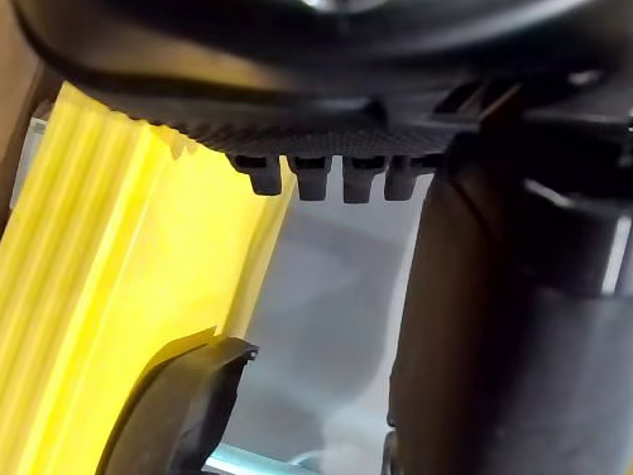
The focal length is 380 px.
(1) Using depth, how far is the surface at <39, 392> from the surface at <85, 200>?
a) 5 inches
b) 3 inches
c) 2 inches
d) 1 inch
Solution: b
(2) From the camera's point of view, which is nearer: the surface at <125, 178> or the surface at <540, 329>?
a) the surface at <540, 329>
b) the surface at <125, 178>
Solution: a
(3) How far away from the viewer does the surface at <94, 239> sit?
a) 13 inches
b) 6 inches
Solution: b
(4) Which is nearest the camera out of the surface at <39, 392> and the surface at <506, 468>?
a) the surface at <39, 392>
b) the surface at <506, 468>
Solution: b
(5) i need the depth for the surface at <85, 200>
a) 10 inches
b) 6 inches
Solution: b
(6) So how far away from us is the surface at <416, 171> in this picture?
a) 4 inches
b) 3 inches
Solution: a
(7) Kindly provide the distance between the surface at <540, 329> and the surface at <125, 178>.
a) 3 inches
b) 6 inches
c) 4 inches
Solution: b
